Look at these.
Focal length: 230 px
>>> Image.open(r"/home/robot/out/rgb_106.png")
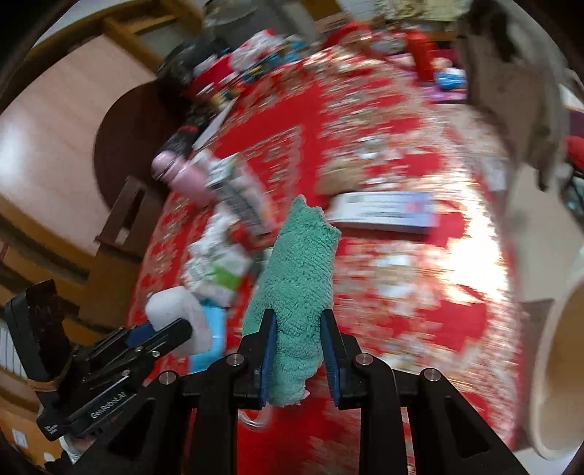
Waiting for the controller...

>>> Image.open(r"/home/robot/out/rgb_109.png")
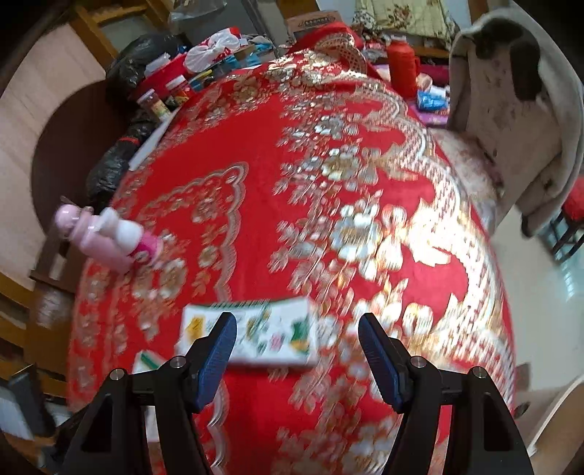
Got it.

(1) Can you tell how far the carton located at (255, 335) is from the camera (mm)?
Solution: 165 millimetres.
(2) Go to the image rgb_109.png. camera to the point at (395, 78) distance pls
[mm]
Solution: 672 millimetres.
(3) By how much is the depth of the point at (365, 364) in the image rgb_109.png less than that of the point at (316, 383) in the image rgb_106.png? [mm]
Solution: 46 millimetres.
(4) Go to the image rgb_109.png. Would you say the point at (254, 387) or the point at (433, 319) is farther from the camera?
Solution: The point at (254, 387).
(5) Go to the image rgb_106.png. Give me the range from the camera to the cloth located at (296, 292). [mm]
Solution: 114 millimetres.
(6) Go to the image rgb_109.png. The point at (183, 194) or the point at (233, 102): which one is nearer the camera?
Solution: The point at (183, 194).
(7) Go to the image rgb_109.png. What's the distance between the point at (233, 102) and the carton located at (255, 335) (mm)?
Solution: 582 millimetres.
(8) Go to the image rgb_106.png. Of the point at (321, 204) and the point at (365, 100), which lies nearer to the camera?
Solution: The point at (321, 204).
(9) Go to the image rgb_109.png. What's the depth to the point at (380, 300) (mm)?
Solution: 181 millimetres.
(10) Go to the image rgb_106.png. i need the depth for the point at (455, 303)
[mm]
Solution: 168 millimetres.
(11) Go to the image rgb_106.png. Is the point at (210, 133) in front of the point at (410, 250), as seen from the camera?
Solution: No.
